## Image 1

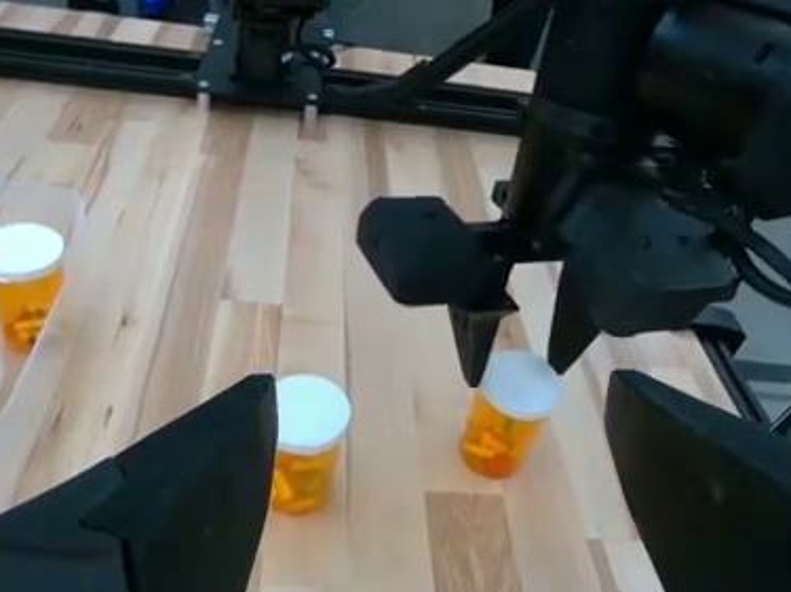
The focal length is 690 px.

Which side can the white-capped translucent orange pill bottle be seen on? right
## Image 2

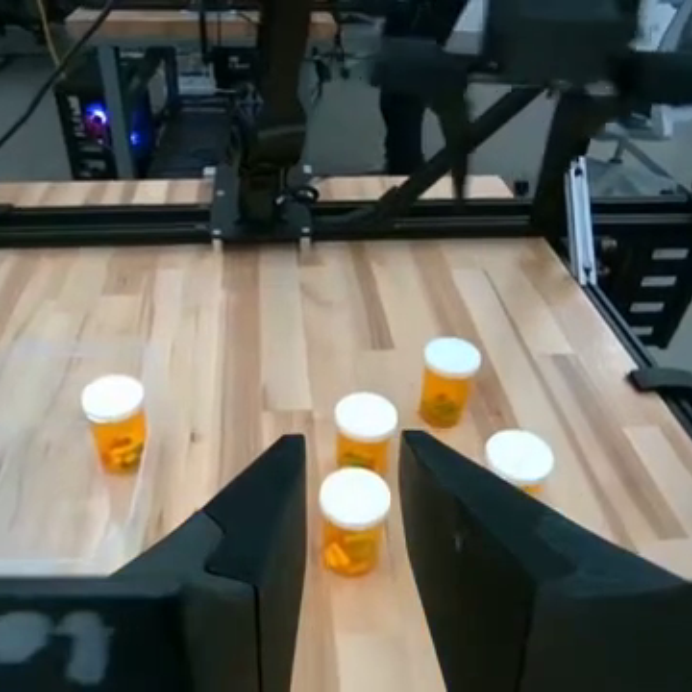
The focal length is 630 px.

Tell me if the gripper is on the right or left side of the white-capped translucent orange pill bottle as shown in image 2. right
